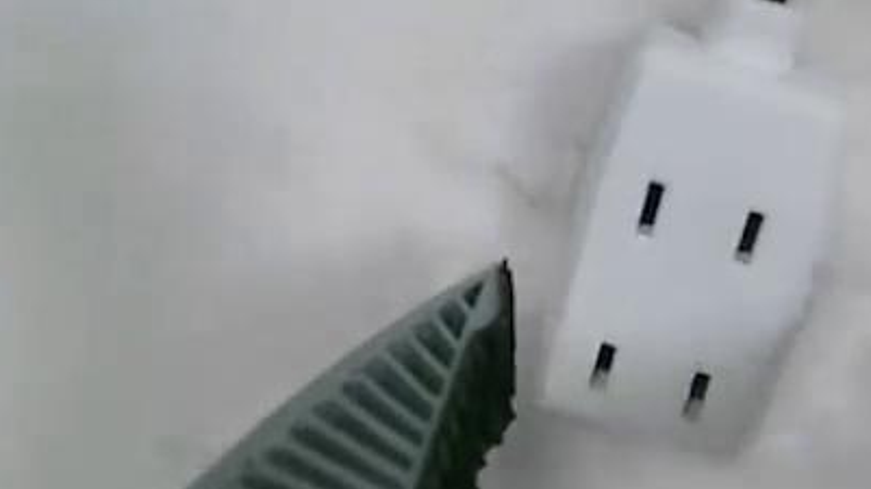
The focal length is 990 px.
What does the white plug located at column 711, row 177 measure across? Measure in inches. 1.3
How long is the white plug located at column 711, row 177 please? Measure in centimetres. 6.3
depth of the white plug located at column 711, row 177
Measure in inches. 5.1
